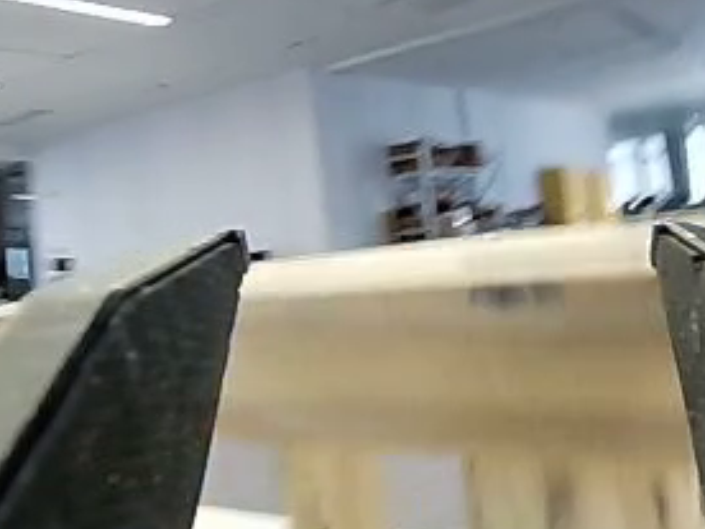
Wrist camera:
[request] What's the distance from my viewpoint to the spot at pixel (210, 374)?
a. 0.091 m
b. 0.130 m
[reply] a.
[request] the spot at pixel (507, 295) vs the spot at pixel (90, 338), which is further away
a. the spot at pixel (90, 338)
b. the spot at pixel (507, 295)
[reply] b.
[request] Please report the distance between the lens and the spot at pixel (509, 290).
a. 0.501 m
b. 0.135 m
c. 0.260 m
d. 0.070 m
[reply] b.
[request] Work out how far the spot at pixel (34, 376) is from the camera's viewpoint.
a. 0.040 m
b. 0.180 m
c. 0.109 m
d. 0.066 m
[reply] d.
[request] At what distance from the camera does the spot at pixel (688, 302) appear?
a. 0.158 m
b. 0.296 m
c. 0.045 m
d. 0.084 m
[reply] d.
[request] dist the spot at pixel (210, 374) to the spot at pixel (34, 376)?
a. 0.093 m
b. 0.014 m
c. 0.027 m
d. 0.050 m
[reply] c.
